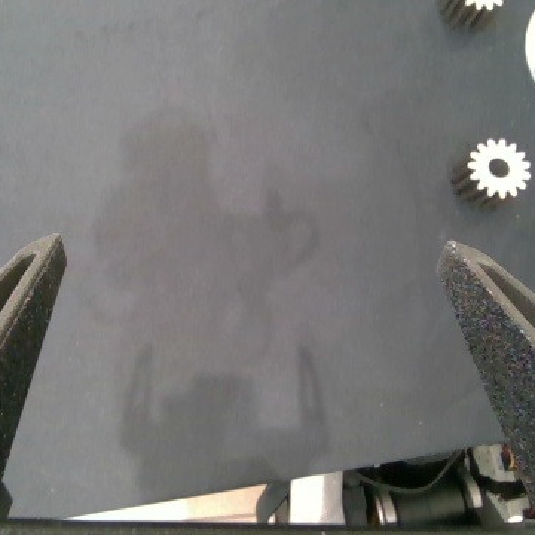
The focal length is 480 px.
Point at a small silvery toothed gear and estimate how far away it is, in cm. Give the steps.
Location: (488, 183)
Opposite edges: (471, 153), (515, 197)
Span in pixels = √((515 - 471)² + (197 - 153)²) = 62 px
Physical span ≈ 4.1 cm
Depth = focal length · physical span / span in pixels = 480 · 4.1 / 62 = 31.7 cm
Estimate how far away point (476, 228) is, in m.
0.34
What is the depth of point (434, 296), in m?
0.34
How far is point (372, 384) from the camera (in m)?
0.33
